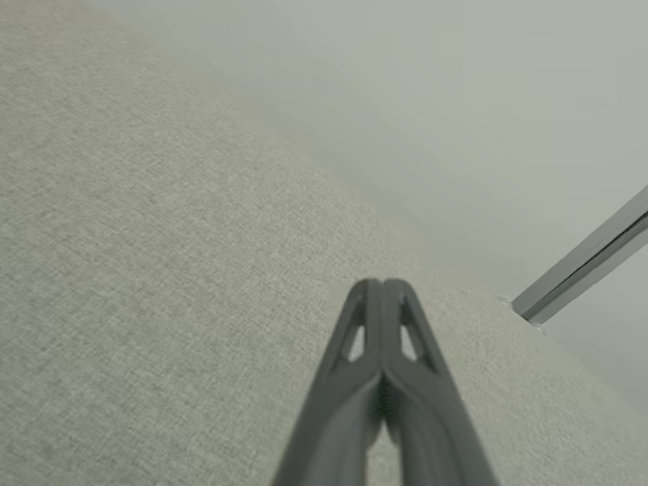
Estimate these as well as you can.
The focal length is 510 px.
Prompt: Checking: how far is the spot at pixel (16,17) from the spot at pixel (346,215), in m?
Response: 0.251

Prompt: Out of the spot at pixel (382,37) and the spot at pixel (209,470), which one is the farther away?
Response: spot at pixel (382,37)

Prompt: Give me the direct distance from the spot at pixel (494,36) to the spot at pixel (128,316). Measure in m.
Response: 0.568

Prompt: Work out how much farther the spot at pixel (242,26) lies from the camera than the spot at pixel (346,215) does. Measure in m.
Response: 0.320

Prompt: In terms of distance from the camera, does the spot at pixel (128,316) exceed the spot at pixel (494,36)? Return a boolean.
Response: False

